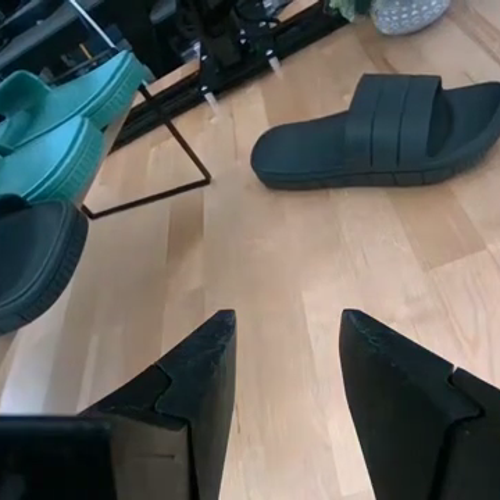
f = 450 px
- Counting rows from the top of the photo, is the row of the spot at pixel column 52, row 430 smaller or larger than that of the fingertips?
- larger
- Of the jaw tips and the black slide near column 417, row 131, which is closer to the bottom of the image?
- the jaw tips
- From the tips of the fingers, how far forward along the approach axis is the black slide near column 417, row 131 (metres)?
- 0.274 metres
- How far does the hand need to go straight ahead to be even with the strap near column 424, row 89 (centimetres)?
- 30.0 centimetres
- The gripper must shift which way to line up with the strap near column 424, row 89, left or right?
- right
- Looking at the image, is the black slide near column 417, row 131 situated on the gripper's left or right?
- right
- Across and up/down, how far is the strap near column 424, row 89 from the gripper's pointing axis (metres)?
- 0.136 metres right, then 0.058 metres up
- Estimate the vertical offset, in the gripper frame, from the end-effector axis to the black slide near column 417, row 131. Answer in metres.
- 0.026 metres up
